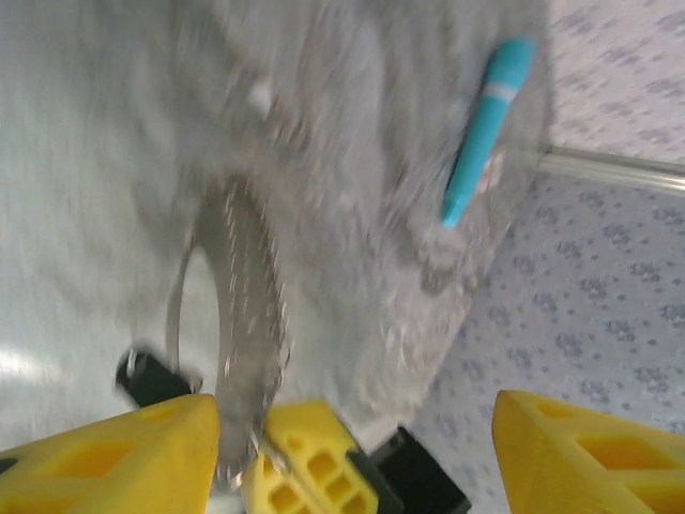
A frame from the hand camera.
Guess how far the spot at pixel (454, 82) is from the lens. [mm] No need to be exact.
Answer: 469
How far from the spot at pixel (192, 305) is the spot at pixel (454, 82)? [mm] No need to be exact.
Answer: 368
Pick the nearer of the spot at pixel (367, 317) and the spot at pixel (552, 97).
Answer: spot at pixel (367, 317)
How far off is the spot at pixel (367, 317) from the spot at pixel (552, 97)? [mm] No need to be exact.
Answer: 550
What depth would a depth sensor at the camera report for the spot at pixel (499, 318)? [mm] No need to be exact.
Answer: 812
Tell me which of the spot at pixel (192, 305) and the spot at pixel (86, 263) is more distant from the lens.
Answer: spot at pixel (192, 305)
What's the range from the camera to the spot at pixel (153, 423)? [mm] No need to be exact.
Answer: 76
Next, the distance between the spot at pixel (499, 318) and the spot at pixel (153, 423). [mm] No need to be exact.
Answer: 810
